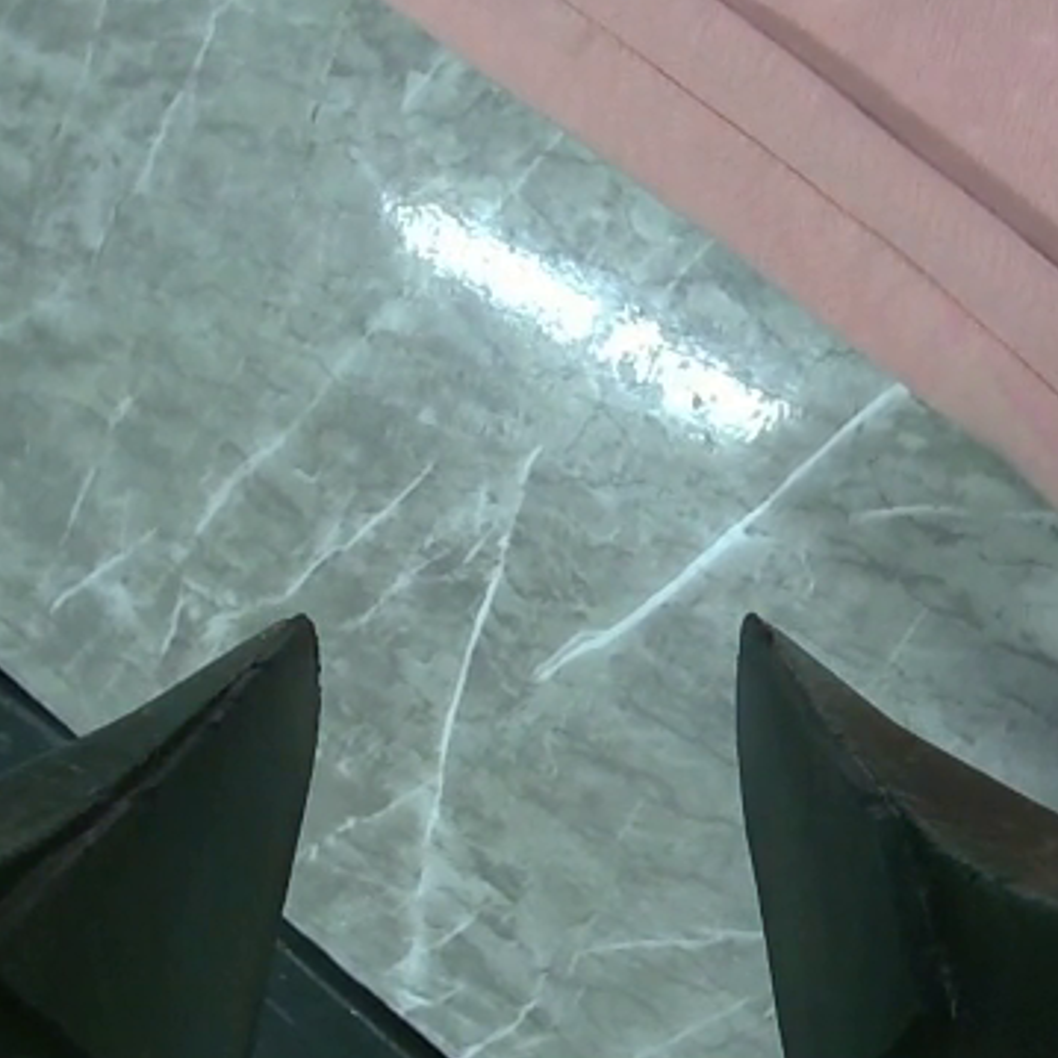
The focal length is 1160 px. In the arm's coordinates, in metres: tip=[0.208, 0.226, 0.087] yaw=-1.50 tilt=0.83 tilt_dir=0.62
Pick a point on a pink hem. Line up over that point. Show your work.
Pink hem: pixel (909, 195)
Where the gripper would land: (744, 536)
Gap right in the image ≈ 0.027 m
Gap up in the image ≈ 0.060 m
Image right, in the arm's axes = (cos(yaw), sin(yaw)) = (cos(-1.50), sin(-1.50)) = (0.071, -0.997)
Image up, in the arm's axes = (-sin(yaw), cos(yaw)) = (0.997, 0.071)
Move = gap right · image right + gap up · image up = 0.027 · (0.071, -0.997) + 0.060 · (0.997, 0.071) = (0.062, -0.023) m
Goal = tip + move = (0.208, 0.226) + (0.062, -0.023) = (0.270, 0.203) m
Length of the move = √(0.062² + (-0.023)²) = 0.066 m
Lined up before the move (within 0.02 m)? 0.066 ≥ 0.02, so no
